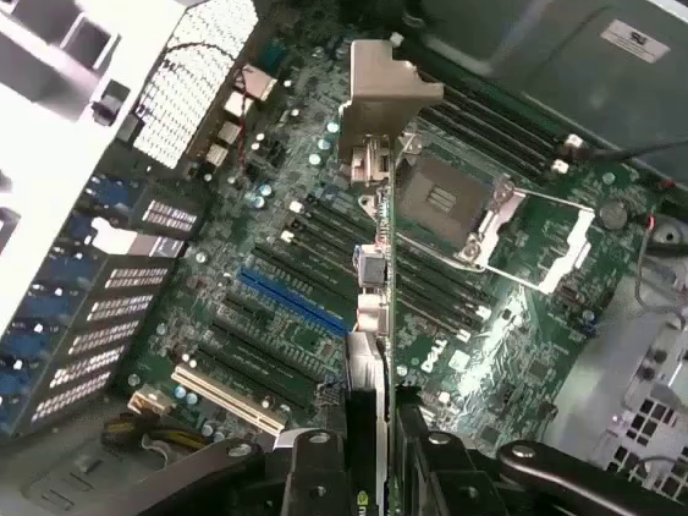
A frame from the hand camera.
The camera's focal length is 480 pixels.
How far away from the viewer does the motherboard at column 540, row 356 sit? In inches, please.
The motherboard at column 540, row 356 sits about 13.7in away.
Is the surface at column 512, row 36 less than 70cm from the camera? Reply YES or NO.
YES
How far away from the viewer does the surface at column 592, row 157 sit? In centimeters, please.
Its depth is about 32.8cm.
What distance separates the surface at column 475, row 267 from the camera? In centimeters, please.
I'd estimate 34.7cm.
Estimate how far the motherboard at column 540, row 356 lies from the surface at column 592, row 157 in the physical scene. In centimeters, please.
Straight line: 14.4cm.
